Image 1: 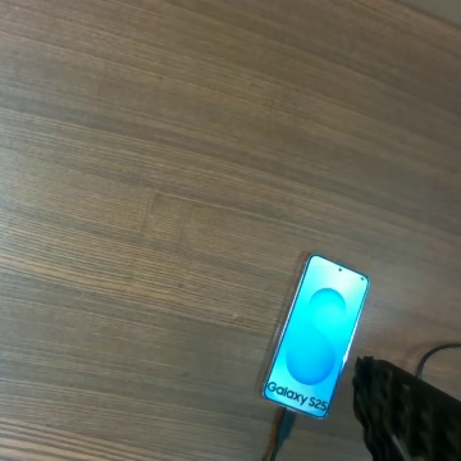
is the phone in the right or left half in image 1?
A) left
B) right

B

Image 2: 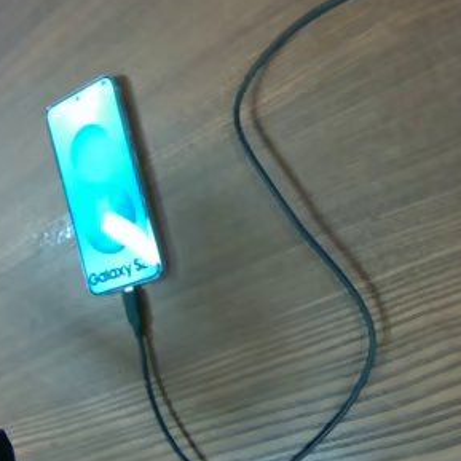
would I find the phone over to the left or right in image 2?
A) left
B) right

A

